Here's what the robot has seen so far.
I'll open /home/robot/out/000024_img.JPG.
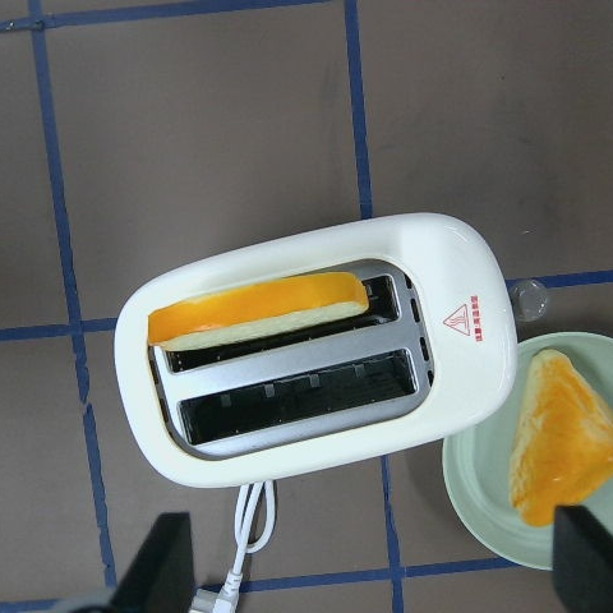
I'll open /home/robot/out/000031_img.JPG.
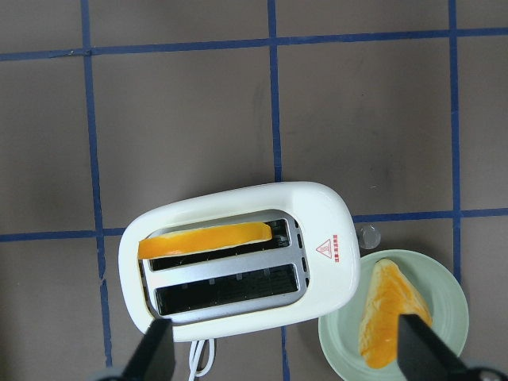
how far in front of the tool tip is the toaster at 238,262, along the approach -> 17.4 centimeters
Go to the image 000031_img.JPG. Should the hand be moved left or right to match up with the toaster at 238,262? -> left
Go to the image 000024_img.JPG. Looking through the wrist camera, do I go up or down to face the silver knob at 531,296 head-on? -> up
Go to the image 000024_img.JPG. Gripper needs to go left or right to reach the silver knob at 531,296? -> right
